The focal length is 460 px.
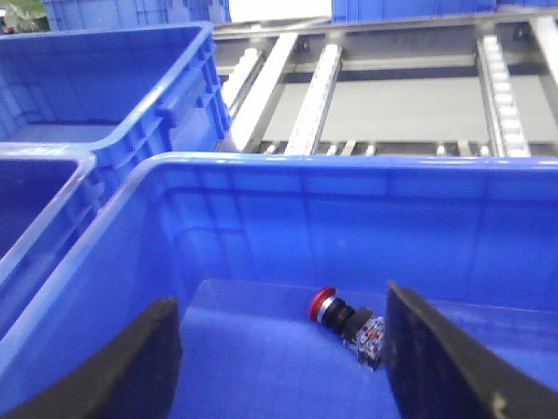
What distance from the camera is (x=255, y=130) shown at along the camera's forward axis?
2.385 ft

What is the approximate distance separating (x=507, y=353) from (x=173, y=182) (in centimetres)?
32.2

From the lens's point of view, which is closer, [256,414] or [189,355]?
[256,414]

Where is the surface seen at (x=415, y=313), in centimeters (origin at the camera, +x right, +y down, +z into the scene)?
(2.9, 2.2, 9.8)

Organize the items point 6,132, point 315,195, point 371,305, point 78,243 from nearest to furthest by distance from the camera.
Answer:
point 78,243
point 315,195
point 371,305
point 6,132

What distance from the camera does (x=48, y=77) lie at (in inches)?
30.35

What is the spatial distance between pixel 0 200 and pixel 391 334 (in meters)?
0.50

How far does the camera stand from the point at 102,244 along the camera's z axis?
34.3cm

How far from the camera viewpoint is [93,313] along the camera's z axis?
336 mm

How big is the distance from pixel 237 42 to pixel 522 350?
840mm

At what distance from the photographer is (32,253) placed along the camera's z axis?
347 mm

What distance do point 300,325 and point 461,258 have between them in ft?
0.52

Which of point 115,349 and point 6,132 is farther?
point 6,132

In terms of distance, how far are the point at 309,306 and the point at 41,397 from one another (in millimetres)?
368

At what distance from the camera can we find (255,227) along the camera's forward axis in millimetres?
431

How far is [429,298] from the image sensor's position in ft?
1.45

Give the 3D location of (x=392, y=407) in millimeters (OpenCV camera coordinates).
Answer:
(91, 159, 379)

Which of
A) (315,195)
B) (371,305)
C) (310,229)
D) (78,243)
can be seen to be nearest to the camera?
(78,243)

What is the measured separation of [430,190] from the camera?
0.36 metres

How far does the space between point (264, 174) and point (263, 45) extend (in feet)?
2.29

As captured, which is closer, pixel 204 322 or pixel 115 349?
pixel 115 349

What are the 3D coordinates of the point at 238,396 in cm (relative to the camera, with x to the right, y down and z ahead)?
(-3.5, 16.0, 40.1)

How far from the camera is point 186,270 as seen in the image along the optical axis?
0.47 metres
